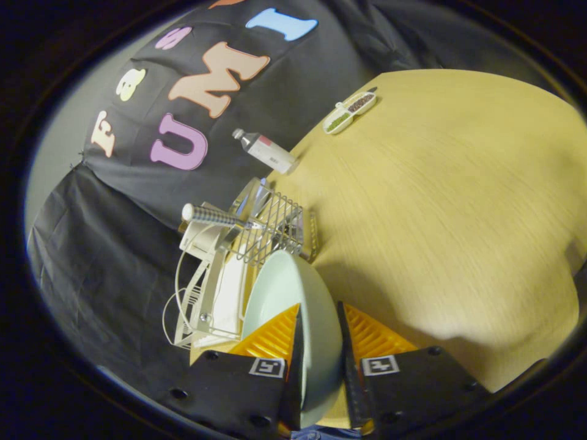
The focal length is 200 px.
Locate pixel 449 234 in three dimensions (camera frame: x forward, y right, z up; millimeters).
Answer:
(118, 117, -12)

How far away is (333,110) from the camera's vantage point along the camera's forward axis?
59.5 cm

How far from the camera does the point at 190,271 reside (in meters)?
0.90

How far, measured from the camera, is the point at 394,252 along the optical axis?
153 mm

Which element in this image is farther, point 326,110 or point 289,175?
point 326,110

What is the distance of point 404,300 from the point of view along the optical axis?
0.12 m

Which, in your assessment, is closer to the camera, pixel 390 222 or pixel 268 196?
pixel 390 222

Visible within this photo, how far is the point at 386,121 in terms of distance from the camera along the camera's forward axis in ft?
0.88

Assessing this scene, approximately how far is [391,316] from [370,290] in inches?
1.32

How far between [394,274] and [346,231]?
0.08m

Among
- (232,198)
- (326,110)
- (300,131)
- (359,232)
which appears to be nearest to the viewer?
(359,232)

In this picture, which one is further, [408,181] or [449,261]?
[408,181]

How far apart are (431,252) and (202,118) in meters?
0.87

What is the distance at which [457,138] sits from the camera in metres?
0.15

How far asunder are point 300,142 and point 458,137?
1.672 ft

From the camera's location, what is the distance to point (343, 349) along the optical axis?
79 millimetres

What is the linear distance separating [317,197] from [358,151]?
0.11 m

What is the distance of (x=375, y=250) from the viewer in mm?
170

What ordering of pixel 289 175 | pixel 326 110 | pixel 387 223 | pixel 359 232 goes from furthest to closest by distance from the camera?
pixel 326 110 > pixel 289 175 > pixel 359 232 > pixel 387 223

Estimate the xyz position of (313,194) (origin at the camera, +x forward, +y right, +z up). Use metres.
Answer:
(0.315, 0.031, 0.047)

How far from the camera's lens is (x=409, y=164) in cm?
18.8

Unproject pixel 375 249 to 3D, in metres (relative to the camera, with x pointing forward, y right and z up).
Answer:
(0.170, 0.075, -0.031)

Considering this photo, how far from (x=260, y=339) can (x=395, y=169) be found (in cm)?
22.5
